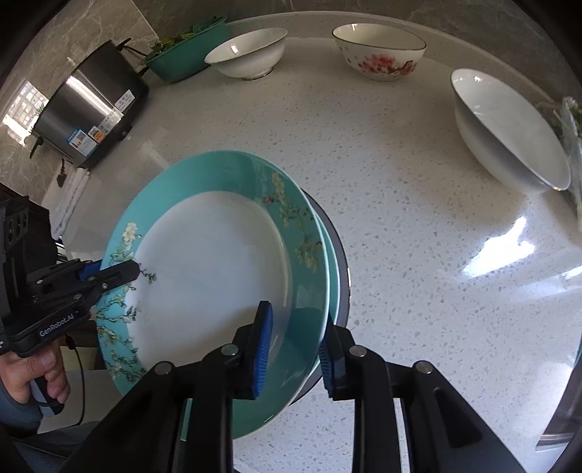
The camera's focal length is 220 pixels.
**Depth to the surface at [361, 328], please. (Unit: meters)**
Approx. 0.135 meters.

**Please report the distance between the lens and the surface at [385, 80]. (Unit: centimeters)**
Approx. 19.6 centimeters.

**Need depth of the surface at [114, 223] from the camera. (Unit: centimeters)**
Approx. 21.1 centimeters.

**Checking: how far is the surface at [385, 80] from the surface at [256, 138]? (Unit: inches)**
Approx. 7.1 inches.

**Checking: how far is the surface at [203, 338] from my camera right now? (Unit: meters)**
Approx. 0.141 meters.

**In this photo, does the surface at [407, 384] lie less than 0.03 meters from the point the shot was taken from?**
Nope.

